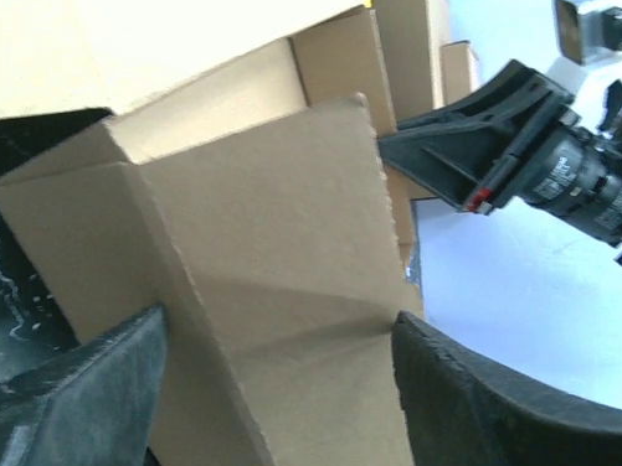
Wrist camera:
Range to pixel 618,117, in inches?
14.3in
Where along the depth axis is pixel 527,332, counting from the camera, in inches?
28.7in
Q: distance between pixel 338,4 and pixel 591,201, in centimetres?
23.3cm
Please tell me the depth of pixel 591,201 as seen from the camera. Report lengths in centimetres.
36.5cm
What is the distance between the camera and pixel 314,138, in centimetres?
11.5cm
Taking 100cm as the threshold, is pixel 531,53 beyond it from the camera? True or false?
false
